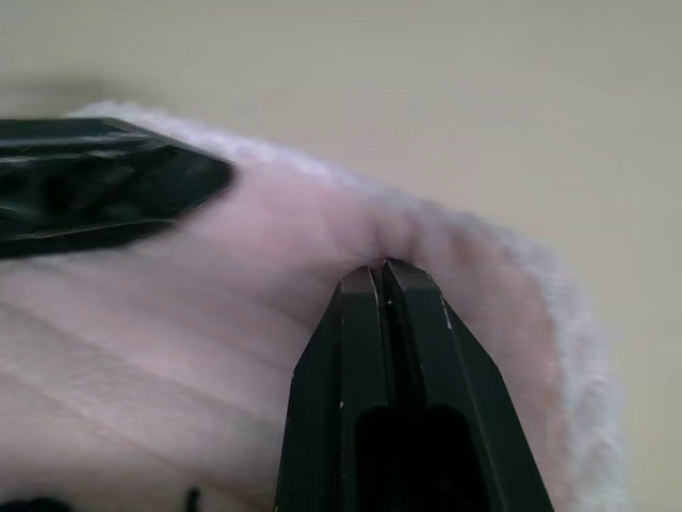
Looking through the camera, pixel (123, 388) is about 0.077 meters away.
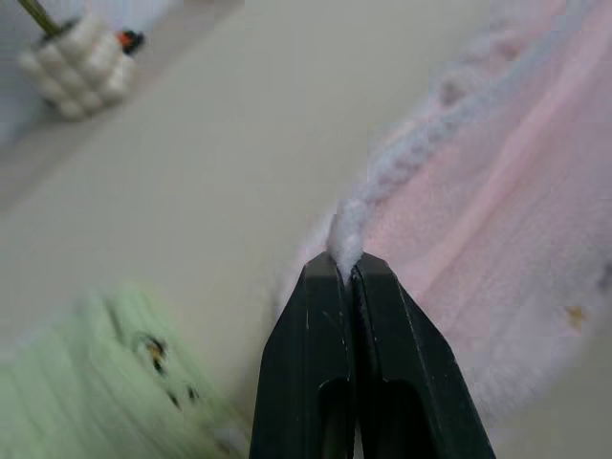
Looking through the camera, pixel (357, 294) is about 0.075 meters away.
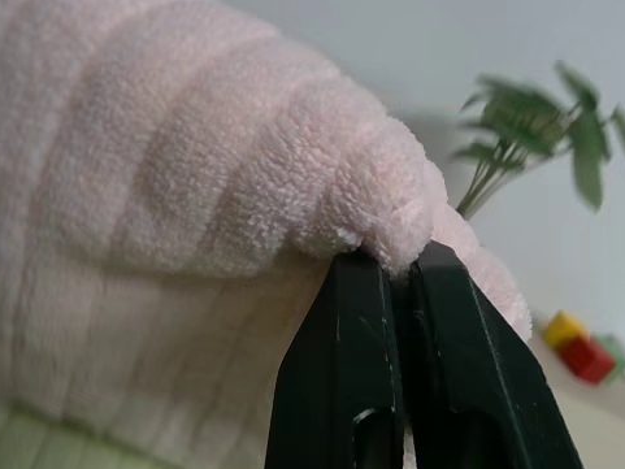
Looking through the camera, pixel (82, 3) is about 0.083 meters away.
